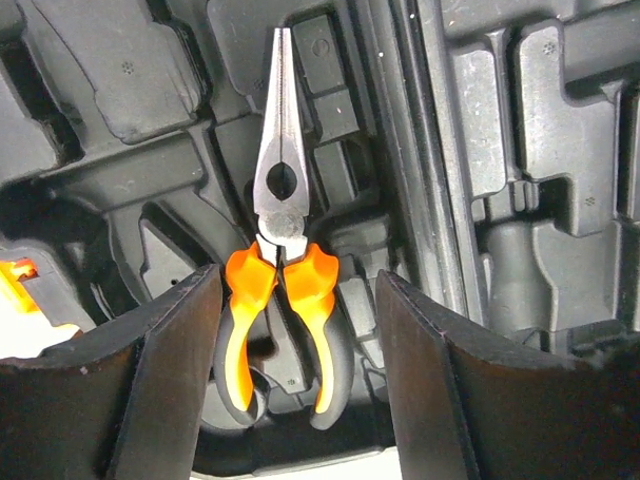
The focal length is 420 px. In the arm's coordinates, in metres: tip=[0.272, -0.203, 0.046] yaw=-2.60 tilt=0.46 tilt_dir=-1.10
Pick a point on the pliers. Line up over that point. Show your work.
Pliers: at (283, 208)
Spot straight below the gripper: (296, 275)
Offset right in the image ~ -0.005 m
Offset up in the image ~ 0.027 m
Image right, in the arm's axes = (cos(yaw), sin(yaw)) = (cos(-2.60), sin(-2.60)) = (-0.857, -0.516)
Image up, in the arm's axes = (-sin(yaw), cos(yaw)) = (0.516, -0.857)
Move = offset right * image right + offset up * image up = -0.005 * (-0.857, -0.516) + 0.027 * (0.516, -0.857) = (0.018, -0.021) m
New position = tip + move = (0.272, -0.203) + (0.018, -0.021) = (0.290, -0.224) m
Distance to move = sqrt(0.018**2 + (-0.021)**2) = 0.028 m
Lined up already (within 0.02 m)? 0.028 >= 0.02, so no
